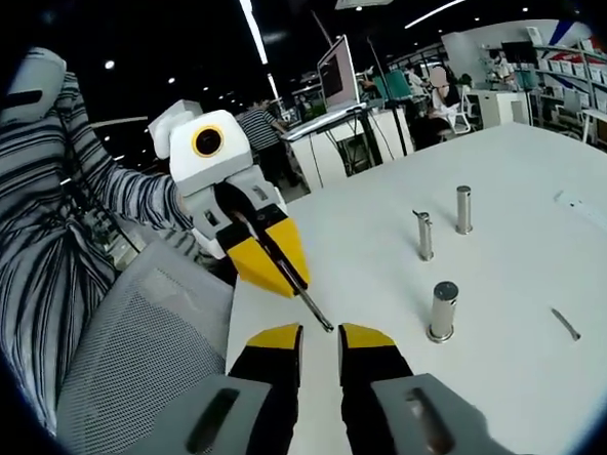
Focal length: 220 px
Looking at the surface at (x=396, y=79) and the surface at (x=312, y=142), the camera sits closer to the surface at (x=396, y=79).
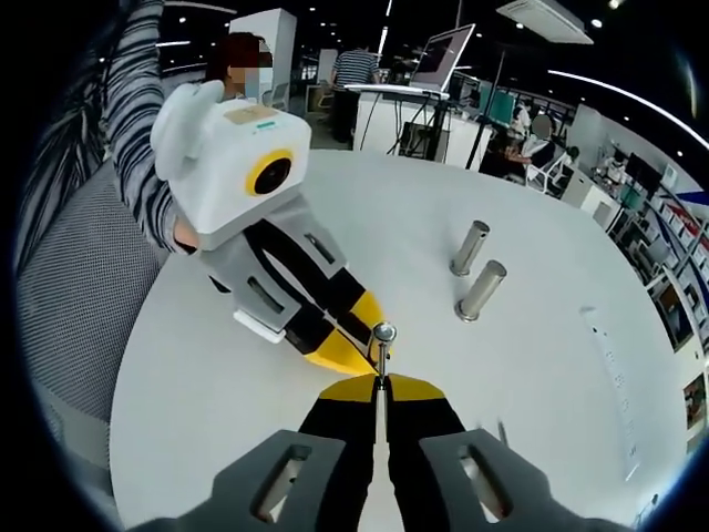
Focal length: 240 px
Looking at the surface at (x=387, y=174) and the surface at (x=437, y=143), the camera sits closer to the surface at (x=387, y=174).
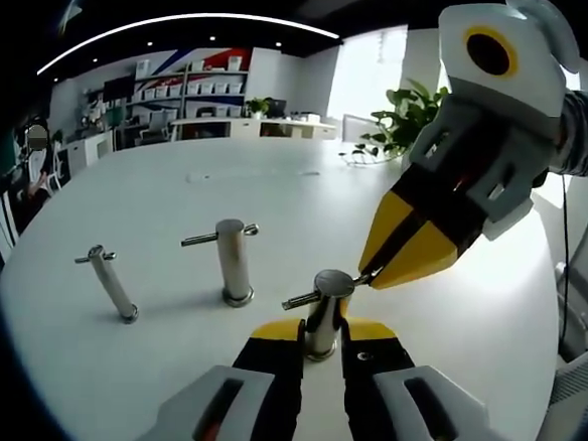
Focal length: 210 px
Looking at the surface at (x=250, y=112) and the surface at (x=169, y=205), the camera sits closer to the surface at (x=169, y=205).
